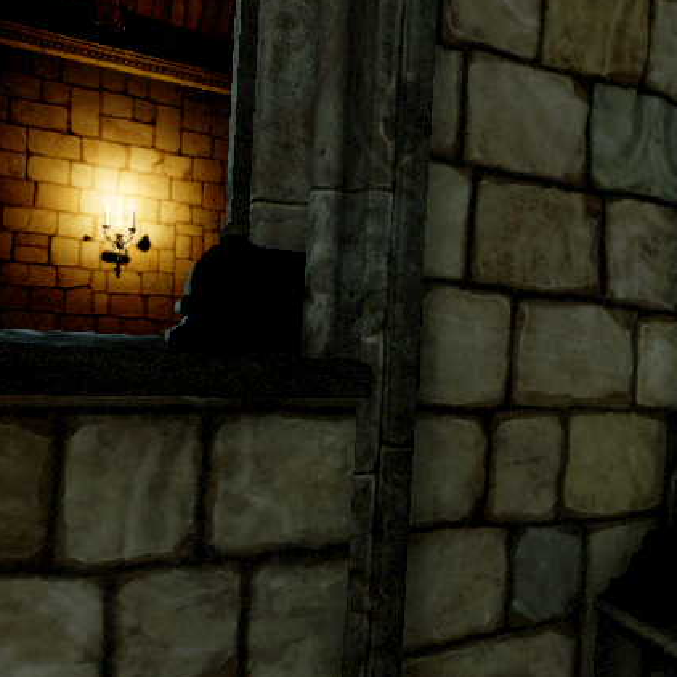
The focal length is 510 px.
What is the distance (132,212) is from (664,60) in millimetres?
7095

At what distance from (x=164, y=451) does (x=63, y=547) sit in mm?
282

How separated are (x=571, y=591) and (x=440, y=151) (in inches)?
56.8

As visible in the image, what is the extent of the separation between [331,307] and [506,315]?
55cm

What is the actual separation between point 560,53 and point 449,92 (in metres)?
0.44

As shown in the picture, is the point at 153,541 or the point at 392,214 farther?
the point at 392,214

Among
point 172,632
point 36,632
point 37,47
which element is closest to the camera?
point 36,632

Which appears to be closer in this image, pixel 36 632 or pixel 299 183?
pixel 36 632

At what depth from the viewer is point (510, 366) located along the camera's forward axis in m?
1.53

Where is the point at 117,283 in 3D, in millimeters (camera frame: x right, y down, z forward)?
(-3184, -793, 7601)

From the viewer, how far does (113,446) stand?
115 cm

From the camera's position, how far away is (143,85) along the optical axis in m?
7.70

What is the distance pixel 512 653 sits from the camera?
156cm

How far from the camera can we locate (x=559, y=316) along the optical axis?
1.59m

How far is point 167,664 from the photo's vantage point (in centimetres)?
120

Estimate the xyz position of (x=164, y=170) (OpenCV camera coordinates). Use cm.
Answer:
(-257, -248, 782)

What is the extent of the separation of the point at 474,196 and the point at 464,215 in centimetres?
7

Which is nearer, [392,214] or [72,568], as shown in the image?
[72,568]

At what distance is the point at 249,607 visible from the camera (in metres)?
1.27

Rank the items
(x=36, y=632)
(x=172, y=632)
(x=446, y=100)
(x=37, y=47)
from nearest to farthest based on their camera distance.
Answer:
(x=36, y=632), (x=172, y=632), (x=446, y=100), (x=37, y=47)

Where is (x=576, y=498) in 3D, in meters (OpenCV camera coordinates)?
(0.78, 0.52, 1.63)

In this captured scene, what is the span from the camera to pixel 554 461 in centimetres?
160

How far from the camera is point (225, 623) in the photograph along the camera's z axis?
1251 millimetres
